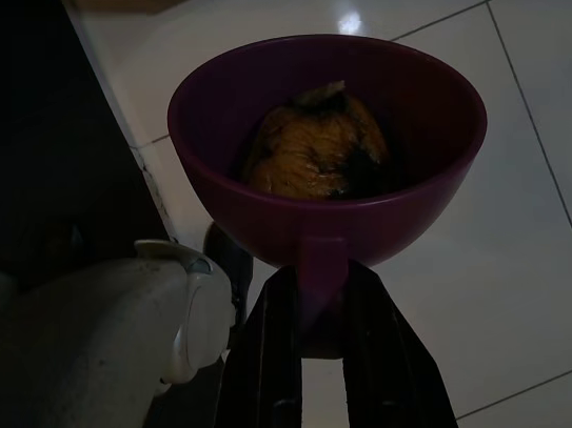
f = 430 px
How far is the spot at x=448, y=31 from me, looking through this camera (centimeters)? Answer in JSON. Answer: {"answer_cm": 59}
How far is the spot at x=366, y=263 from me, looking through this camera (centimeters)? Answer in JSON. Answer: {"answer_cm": 12}
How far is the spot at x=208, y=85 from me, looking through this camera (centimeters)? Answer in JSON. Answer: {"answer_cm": 14}
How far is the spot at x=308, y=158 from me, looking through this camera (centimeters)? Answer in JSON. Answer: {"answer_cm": 14}
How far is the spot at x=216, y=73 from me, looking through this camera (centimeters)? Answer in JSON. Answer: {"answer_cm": 14}
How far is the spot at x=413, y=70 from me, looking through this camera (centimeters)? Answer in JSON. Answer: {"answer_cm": 15}
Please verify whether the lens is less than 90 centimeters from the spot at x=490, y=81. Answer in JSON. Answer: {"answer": true}
